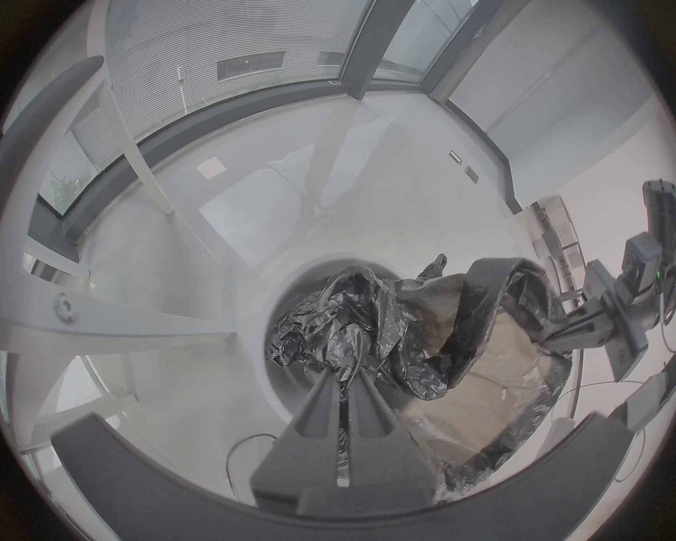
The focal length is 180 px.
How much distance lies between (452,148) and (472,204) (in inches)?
22.28

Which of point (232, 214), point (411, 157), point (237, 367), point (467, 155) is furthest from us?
point (467, 155)

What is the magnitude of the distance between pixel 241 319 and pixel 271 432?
26.0 cm

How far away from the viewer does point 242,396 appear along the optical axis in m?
0.307

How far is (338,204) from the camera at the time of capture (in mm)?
521

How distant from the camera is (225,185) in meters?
0.439

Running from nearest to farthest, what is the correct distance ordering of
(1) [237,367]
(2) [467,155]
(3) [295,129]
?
(1) [237,367] → (3) [295,129] → (2) [467,155]

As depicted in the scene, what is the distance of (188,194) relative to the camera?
15.78 inches

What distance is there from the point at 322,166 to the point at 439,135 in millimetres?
1094

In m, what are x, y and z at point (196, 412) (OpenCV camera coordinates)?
(-0.303, 0.299, 0.261)

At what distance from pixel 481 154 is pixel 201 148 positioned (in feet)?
6.897

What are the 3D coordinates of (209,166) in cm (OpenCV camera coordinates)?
(-40.4, -32.8, 44.1)

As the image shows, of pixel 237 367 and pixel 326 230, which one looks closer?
pixel 237 367

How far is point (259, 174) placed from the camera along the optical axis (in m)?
0.479

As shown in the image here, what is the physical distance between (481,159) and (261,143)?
5.825 ft

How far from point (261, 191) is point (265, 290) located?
0.280m

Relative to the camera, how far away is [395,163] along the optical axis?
2.238 feet

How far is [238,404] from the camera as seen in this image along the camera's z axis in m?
0.300

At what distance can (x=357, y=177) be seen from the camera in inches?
22.93

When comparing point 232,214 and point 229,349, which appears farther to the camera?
point 232,214

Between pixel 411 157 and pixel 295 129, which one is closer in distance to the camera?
pixel 295 129

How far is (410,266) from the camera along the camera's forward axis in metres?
0.530

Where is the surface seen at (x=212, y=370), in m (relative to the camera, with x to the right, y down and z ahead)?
(-0.266, 0.207, 0.304)
